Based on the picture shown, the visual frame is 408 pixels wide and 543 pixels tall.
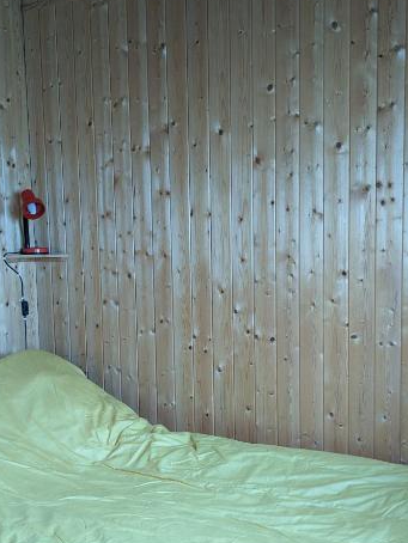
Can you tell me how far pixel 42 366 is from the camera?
10.7ft

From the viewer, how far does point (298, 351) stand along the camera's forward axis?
3.10 meters

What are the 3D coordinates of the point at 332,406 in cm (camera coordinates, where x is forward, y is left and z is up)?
(305, -51, -54)

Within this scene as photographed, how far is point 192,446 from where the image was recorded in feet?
9.78

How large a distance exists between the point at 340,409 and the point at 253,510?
2.55 feet

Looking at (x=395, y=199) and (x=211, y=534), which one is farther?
(x=395, y=199)

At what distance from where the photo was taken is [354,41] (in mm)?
2932

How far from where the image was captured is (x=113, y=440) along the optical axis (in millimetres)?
3034

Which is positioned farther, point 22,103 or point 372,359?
point 22,103

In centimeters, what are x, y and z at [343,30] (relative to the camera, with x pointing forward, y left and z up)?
(295, -52, 90)

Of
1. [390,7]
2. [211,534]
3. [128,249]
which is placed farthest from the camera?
[128,249]

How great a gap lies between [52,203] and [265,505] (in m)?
1.84

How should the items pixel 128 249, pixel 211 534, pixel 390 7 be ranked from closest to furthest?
pixel 211 534
pixel 390 7
pixel 128 249

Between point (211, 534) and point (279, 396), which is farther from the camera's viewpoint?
point (279, 396)

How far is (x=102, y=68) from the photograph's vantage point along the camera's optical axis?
346 centimetres

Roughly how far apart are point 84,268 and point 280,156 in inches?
42.3

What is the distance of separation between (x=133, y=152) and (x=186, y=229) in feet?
1.40

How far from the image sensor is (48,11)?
3573mm

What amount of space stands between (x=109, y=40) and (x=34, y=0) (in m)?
0.47

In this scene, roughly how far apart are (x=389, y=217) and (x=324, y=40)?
0.72 metres

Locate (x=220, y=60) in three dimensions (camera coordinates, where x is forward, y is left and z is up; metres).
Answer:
(3.20, -0.07, 0.86)

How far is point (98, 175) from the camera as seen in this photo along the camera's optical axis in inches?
138

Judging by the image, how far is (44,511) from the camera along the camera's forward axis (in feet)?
7.76
